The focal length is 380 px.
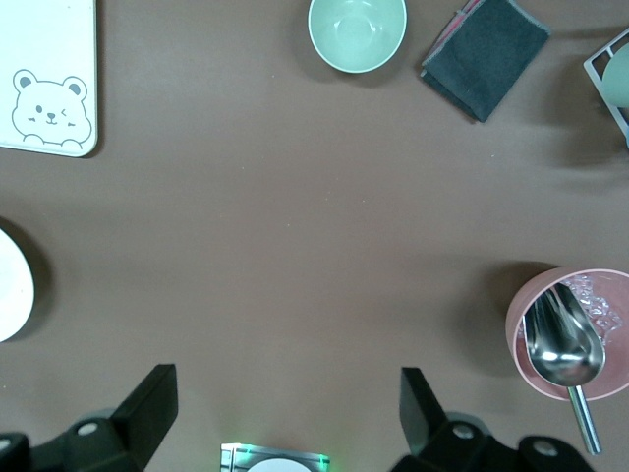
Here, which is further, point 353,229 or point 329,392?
point 329,392

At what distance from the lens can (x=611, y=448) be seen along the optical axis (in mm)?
641

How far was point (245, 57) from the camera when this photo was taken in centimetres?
52.3

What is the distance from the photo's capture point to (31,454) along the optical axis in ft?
0.336

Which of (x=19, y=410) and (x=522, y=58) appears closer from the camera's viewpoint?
(x=522, y=58)

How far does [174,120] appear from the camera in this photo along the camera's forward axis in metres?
0.546

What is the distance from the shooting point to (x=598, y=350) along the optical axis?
0.510 meters

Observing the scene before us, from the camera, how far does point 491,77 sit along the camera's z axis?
499 mm

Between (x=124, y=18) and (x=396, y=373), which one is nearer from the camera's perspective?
(x=124, y=18)

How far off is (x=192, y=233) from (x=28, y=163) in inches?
10.49

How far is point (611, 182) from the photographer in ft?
1.790

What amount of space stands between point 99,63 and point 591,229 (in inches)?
29.67

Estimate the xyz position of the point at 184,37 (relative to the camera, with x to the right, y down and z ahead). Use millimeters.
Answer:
(-183, -275, 520)

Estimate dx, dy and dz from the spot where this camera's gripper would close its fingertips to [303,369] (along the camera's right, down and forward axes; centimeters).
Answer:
(-1.2, 16.0, 47.0)

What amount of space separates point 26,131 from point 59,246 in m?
0.177

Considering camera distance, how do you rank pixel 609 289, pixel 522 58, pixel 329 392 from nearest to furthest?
1. pixel 522 58
2. pixel 609 289
3. pixel 329 392

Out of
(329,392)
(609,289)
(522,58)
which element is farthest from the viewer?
(329,392)

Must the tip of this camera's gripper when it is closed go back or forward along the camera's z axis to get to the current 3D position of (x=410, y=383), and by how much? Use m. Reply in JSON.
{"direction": "back", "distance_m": 0.031}

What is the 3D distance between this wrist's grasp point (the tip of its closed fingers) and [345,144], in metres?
0.432

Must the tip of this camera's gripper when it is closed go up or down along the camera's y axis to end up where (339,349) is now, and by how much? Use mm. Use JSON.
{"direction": "down", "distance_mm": 124}

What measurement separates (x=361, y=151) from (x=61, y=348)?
1.954 ft

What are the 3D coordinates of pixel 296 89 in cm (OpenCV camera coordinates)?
(-2.9, -20.6, 53.1)

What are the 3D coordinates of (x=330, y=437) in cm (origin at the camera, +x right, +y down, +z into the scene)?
(2.4, 35.0, 66.3)

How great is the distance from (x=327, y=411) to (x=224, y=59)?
579mm

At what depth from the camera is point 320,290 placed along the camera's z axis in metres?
0.600

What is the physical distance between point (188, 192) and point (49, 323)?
0.336m

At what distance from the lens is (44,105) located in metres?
0.546
